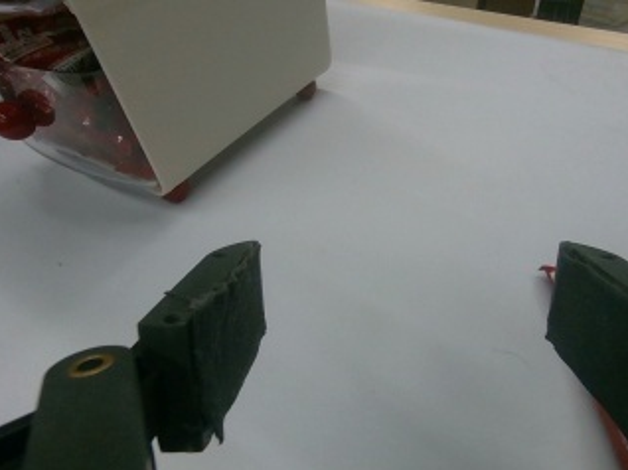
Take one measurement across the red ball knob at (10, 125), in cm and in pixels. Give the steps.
Actual size ≈ 1.7 cm
Edge pixels: (10, 101), (10, 139)
Apparent size = 139 - 101 = 38 px
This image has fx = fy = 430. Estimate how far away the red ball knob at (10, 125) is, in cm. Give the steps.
Distance from the camera = focal length * actual size / apparent size = 430 * 1.7 / 38 = 19.2 cm
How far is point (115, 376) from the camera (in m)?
0.06
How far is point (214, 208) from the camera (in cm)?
23.0
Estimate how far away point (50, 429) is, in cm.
5.1
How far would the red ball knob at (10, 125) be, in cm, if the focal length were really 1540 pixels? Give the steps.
Distance from the camera = focal length * actual size / apparent size = 1540 * 1.7 / 38 = 68.9 cm
